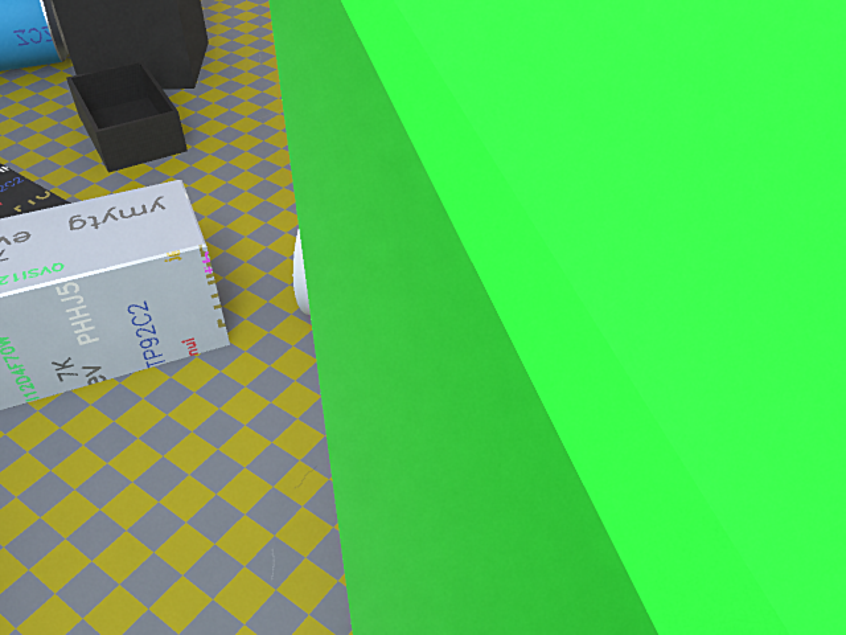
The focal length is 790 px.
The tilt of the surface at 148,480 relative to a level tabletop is 0°.
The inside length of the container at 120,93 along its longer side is 64 millimetres.
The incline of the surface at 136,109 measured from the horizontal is 0°.
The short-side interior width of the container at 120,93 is 38 millimetres.
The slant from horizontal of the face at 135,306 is 90°.
